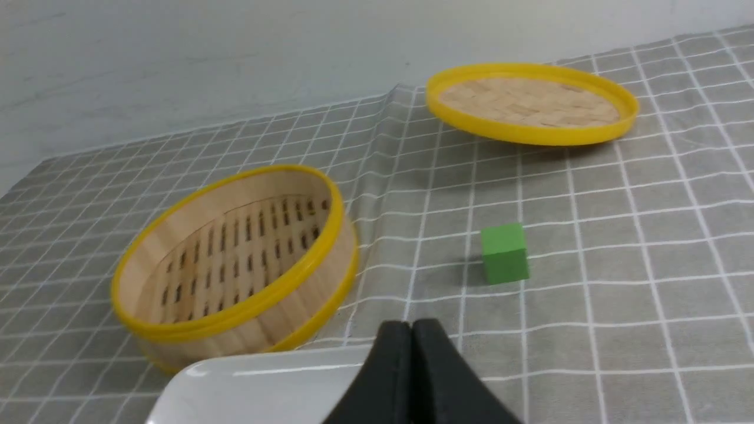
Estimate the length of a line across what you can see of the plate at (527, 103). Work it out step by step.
Actual size ≈ 22.6 cm
Endpoints: (426, 95), (637, 112)
Size in the image = sqrt((637 - 426)^2 + (112 - 95)^2) = 212 px
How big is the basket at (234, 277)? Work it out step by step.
Actual size ≈ 22.4 cm
Endpoints: (112, 300), (355, 237)
Size in the image = sqrt((355 - 112)^2 + (300 - 237)^2) = 251 px
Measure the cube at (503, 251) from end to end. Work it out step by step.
Actual size ≈ 4.8 cm
Endpoints: (500, 226), (508, 281)
Size in the image = sqrt((508 - 500)^2 + (281 - 226)^2) = 56 px
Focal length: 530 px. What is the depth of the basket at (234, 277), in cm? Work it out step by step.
Distance = focal length * actual size / size in the image = 530 * 22.4 / 251 = 47.3 cm
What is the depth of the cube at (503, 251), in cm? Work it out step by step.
Distance = focal length * actual size / size in the image = 530 * 4.8 / 56 = 45.4 cm
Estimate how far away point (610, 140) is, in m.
0.573
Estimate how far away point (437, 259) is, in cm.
50.4
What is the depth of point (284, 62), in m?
0.851
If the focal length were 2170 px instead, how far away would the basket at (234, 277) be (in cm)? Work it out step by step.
Distance = focal length * actual size / size in the image = 2170 * 22.4 / 251 = 193.7 cm
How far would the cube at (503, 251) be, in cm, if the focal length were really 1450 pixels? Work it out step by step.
Distance = focal length * actual size / size in the image = 1450 * 4.8 / 56 = 124.3 cm
